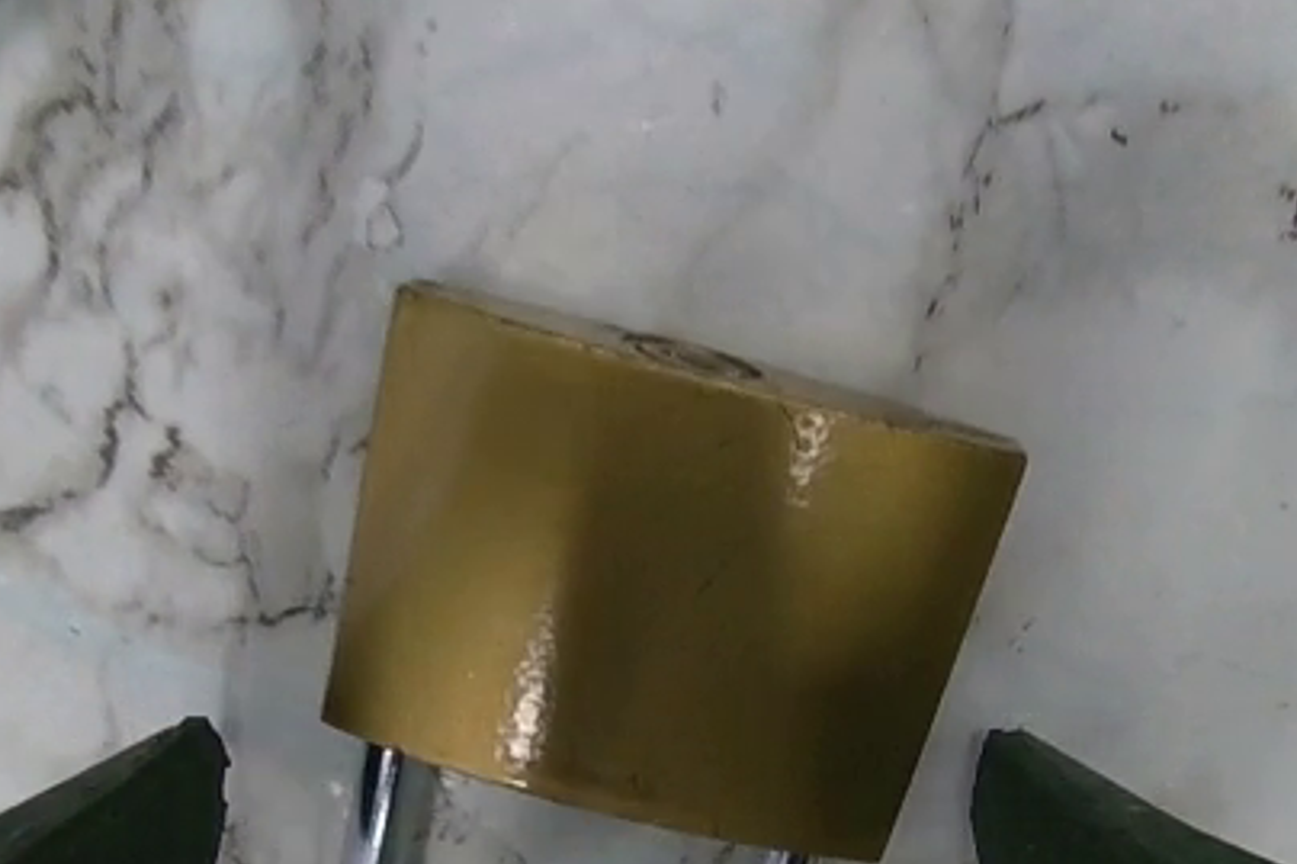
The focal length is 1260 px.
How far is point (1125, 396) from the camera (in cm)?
13.9
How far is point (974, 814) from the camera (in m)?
0.15
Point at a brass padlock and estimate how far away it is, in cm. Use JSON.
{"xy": [666, 579], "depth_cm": 12.7}
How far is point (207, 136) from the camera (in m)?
0.13
